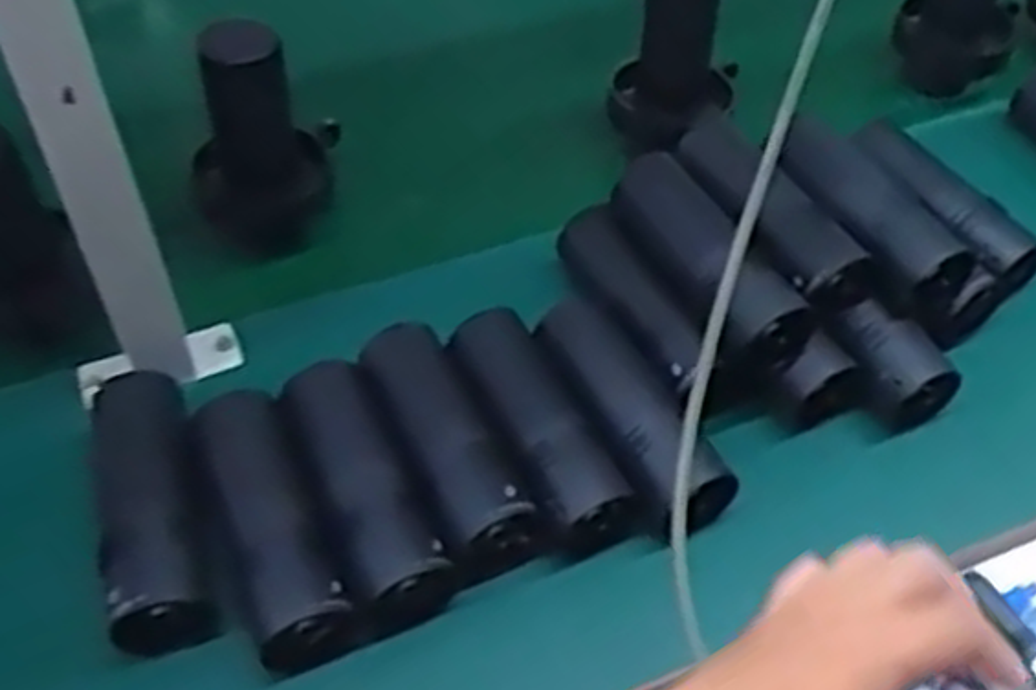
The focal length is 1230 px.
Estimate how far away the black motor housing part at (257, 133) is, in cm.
84.3
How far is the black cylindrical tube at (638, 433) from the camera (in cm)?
76.3
